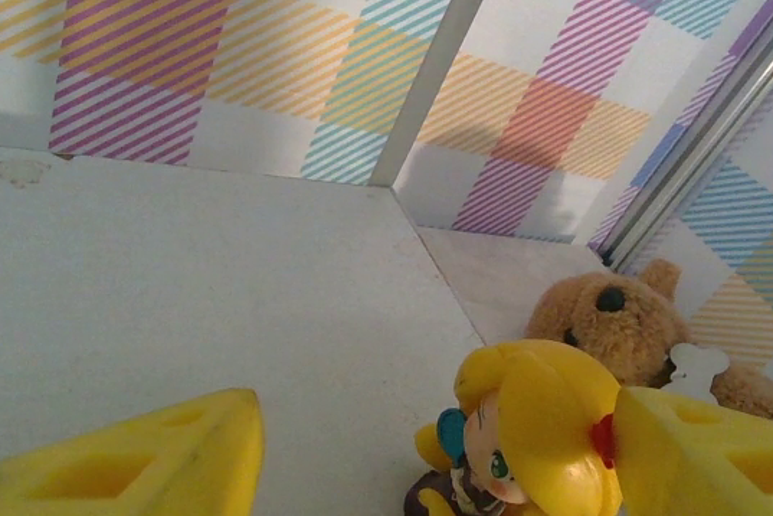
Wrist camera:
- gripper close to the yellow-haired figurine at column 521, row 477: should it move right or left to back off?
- left
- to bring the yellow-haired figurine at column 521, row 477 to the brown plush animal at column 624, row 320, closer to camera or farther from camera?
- farther
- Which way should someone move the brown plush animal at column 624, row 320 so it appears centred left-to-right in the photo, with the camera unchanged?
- left
